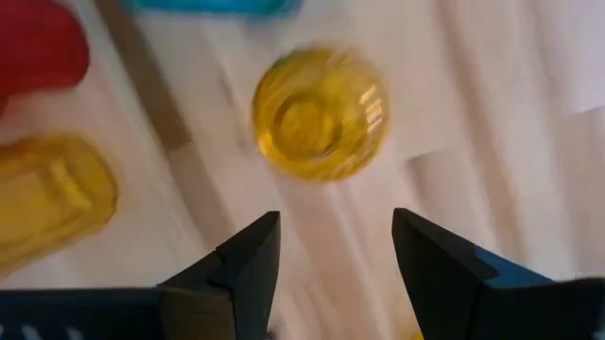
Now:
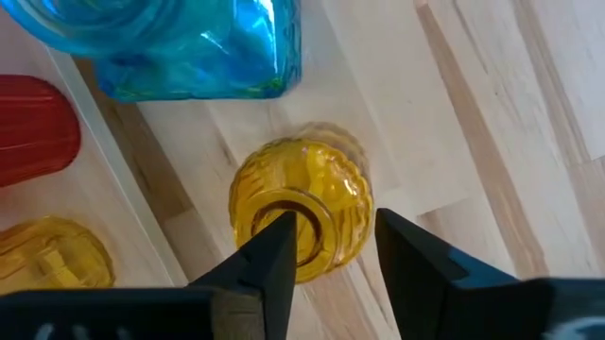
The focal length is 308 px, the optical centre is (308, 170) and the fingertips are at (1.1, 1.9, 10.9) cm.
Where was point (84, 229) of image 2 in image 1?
[89, 146]
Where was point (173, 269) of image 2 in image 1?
[173, 195]
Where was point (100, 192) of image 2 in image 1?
[106, 113]
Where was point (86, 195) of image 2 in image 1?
[92, 115]
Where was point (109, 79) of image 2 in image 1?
out of view
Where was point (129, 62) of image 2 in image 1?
out of view
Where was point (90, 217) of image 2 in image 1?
[96, 136]
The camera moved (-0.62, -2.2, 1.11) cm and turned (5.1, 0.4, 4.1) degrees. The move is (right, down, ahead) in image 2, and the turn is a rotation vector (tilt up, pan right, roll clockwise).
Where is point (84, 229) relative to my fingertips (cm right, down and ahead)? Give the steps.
Same point in image 1: (89, 146)
Lens distortion: small
With the camera's turn undone = (89, 146) rotated by (-5.1, -0.4, -4.1) degrees = (86, 189)
Shift in y = 189 - 229 = -40 px
Pixels from centre = 189 - 170 = 19 px
Depth = (focal length · move down - pixels from centre · move ahead) / shift = (308 · (-2.2) - 19 · 1.11) / (-40) = (-677.6 - 21.09) / (-40) = -698.69 / (-40) = 17.5 cm
Right of the camera ≈ -12.9 cm
Down from the camera ≈ 3.4 cm
Offset = (right, down, depth) - fingertips = (-12.9, 3.4, 17.5) - (1.1, 1.9, 10.9) = (-14.0, 1.5, 6.6) cm
Between the fingers? no
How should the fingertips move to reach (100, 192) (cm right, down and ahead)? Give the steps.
Same point in image 1: (106, 113)
Lens distortion: small
With the camera's turn undone = (106, 113) rotated by (-5.1, -0.4, -4.1) degrees = (102, 155)
Shift in y = 155 - 192 = -37 px
Pixels from centre = 155 - 170 = -15 px
Depth = (focal length · move down - pixels from centre · move ahead) / shift = (308 · (-2.2) - (-15) · 1.11) / (-37) = (-677.6 - (-16.65)) / (-37) = -660.95 / (-37) = 17.9 cm
Right of the camera = (x - centre x) · depth / focal length = (100 - 308) · 17.9 / 308 = -12.1 cm
Down from the camera = (y - centre y) · depth / focal length = (192 - 170) · 17.9 / 308 = 1.3 cm
Offset = (right, down, depth) - fingertips = (-12.1, 1.3, 17.9) - (1.1, 1.9, 10.9) = (-13.2, -0.6, 7.0) cm
Between the fingers? no
